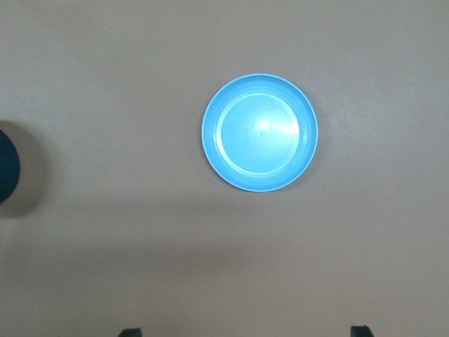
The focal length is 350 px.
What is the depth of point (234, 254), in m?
0.656
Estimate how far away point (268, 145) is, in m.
0.622
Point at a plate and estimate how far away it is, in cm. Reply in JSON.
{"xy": [259, 127], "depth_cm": 61.8}
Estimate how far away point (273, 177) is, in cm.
62.6
